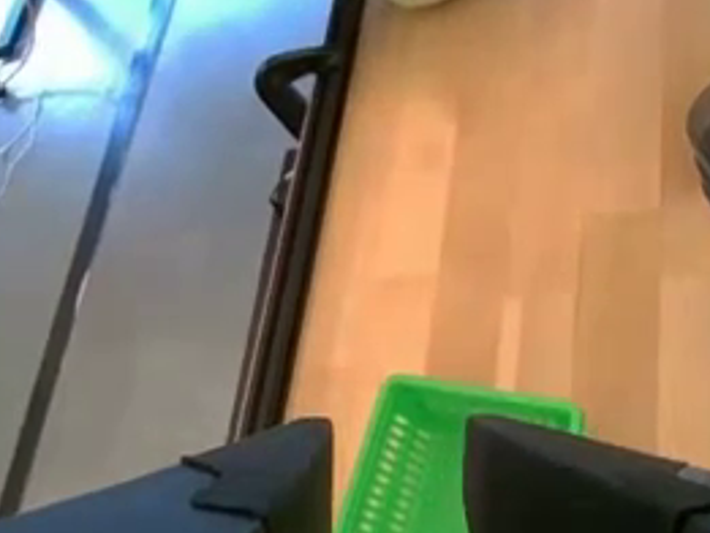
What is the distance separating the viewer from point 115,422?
213.7 cm

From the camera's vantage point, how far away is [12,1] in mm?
3653

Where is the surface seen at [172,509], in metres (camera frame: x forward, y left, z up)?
(0.065, 0.014, -0.018)

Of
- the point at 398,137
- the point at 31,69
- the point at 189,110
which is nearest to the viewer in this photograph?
the point at 398,137

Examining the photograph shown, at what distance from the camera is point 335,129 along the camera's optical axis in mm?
726

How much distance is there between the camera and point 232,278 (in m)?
2.21

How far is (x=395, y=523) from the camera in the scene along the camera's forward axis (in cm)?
48.9

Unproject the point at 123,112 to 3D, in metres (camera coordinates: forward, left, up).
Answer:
(2.845, 0.750, 0.495)

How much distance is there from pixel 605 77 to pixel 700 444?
0.905 ft

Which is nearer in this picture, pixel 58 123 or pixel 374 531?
pixel 374 531

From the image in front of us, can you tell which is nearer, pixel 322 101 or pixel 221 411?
pixel 322 101

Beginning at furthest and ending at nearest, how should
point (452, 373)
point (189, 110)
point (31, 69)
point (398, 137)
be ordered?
point (31, 69) → point (189, 110) → point (398, 137) → point (452, 373)

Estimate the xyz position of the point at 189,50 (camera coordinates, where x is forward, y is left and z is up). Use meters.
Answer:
(2.846, 0.536, 0.692)

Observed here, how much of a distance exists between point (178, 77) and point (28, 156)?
0.63m

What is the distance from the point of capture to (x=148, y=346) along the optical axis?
2.23 meters

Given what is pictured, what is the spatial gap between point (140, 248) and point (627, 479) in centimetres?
246.0

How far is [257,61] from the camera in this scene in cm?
264.1

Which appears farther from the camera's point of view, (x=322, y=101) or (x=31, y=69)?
(x=31, y=69)

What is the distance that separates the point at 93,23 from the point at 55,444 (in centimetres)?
170.4

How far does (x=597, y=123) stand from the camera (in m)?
0.60

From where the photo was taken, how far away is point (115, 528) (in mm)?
60

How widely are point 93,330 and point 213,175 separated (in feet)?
1.77

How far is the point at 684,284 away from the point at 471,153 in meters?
0.19
